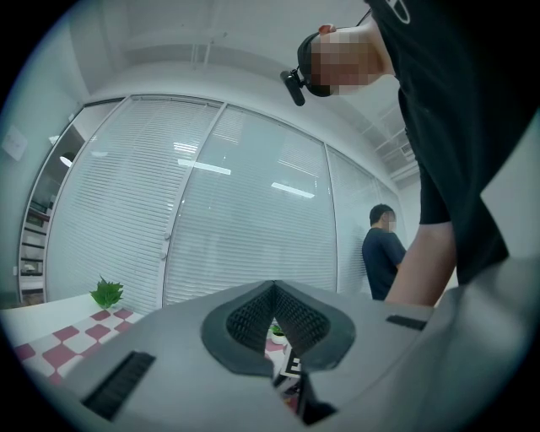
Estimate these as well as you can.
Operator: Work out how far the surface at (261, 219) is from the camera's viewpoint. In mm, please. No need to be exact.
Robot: 764 millimeters
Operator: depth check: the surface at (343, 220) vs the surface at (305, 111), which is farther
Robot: the surface at (305, 111)
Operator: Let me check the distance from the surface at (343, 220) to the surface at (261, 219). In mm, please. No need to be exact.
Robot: 805 millimeters
